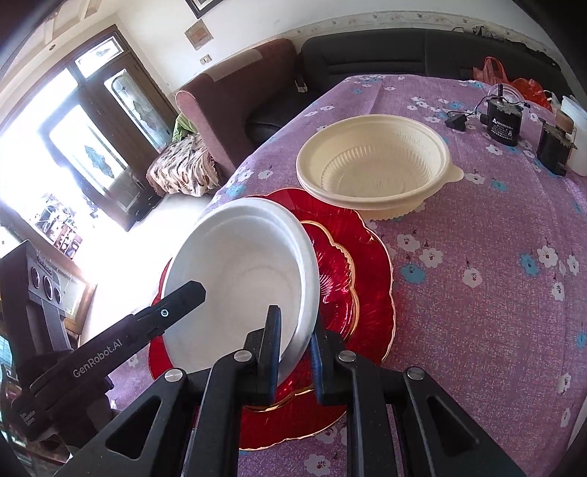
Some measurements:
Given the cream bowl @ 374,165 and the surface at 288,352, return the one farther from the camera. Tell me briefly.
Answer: Looks like the cream bowl @ 374,165.
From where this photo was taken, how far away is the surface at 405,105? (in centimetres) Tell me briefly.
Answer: Somewhere near 30.1 cm.
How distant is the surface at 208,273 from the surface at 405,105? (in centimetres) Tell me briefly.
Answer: roughly 41.4 cm
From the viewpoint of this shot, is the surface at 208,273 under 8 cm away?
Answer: No
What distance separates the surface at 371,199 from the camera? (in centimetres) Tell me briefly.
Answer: 14.7 cm.
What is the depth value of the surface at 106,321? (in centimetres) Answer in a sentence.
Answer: It's 152.4 cm away.
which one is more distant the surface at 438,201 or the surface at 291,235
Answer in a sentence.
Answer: It would be the surface at 438,201.
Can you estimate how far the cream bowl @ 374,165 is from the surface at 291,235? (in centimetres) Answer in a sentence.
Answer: That's roughly 17.3 cm.
